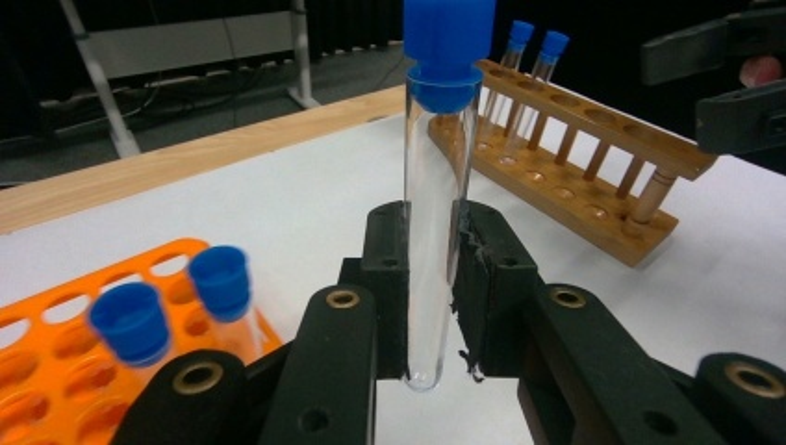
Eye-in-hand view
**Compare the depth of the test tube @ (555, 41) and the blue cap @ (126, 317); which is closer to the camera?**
Closer: the blue cap

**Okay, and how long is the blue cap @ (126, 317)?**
Roughly 2.2 centimetres.

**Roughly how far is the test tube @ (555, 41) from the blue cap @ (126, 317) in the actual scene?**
That's roughly 31.4 centimetres.

